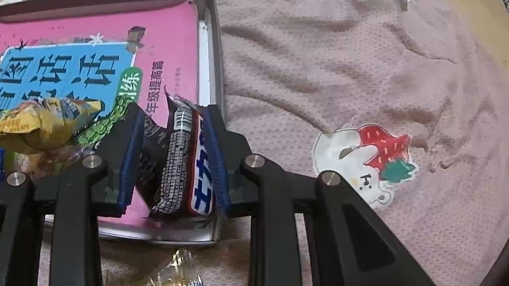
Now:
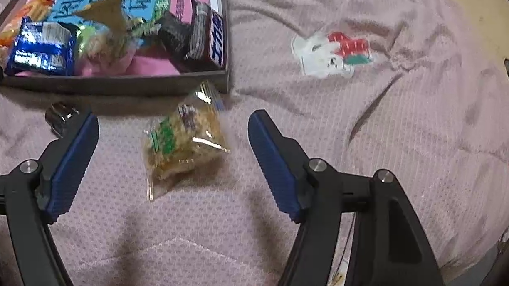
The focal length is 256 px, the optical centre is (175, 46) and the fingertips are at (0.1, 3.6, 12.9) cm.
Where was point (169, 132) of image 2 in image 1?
out of view
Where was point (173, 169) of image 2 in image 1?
out of view
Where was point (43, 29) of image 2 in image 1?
out of view
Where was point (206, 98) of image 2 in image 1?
[179, 281]
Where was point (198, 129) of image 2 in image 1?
out of view
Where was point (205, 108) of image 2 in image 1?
out of view
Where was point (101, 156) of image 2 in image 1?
out of view
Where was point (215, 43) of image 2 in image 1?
[201, 181]
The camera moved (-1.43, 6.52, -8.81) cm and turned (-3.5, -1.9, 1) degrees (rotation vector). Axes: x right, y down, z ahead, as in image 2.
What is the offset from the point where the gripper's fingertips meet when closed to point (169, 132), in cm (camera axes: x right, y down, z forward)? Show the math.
Match in image 1: out of view, so can't triangulate
Depth ≈ 16.0 cm
Right of the camera ≈ -0.4 cm
Down from the camera ≈ 5.6 cm
Offset = (right, down, depth) - fingertips = (-0.4, 5.6, 16.0) - (0.1, 3.6, 12.9) = (-0.5, 2.0, 3.1) cm
Between the fingers? no
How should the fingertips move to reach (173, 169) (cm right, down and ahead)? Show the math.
Match in image 1: out of view, so can't triangulate
Depth ≈ 14.9 cm
Right of the camera ≈ -0.1 cm
Down from the camera ≈ 7.8 cm
Offset = (right, down, depth) - fingertips = (-0.1, 7.8, 14.9) - (0.1, 3.6, 12.9) = (-0.2, 4.2, 2.0) cm
Between the fingers? no
